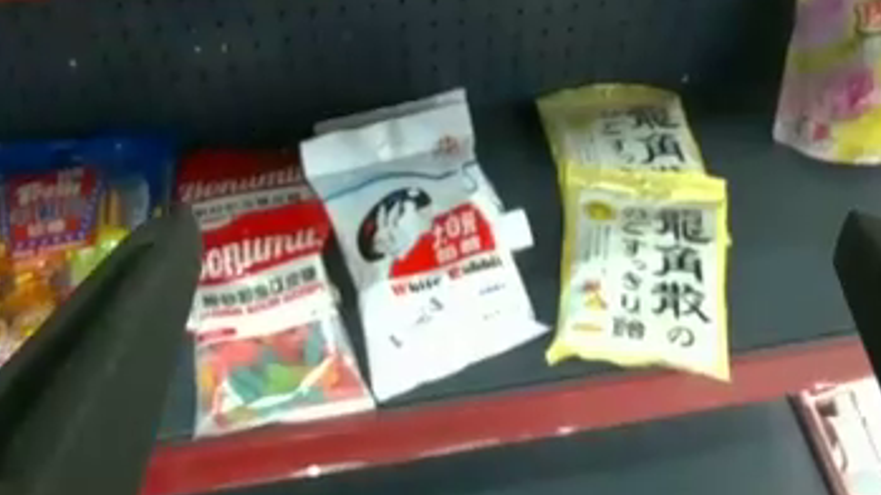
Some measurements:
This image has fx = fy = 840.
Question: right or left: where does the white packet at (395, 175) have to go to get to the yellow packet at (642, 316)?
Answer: right

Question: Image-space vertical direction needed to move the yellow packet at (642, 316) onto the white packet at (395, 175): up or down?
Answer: up

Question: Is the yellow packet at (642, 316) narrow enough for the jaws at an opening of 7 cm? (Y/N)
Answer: N

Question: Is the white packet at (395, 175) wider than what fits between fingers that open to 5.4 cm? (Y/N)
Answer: Y

